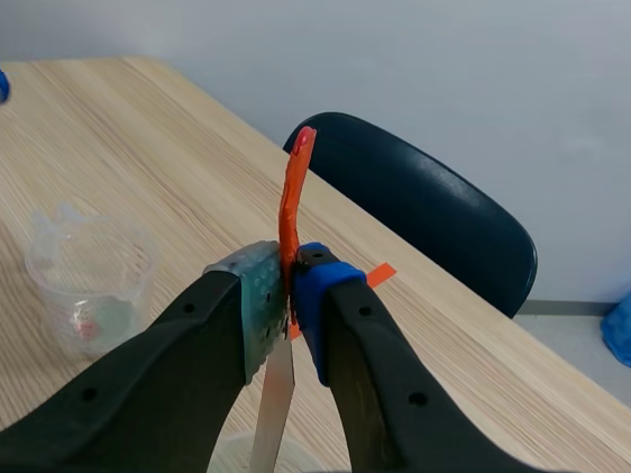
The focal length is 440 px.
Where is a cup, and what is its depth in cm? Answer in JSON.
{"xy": [91, 263], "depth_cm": 42.5}
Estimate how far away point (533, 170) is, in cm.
118.9
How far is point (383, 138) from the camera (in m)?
0.67
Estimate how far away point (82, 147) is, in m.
0.58
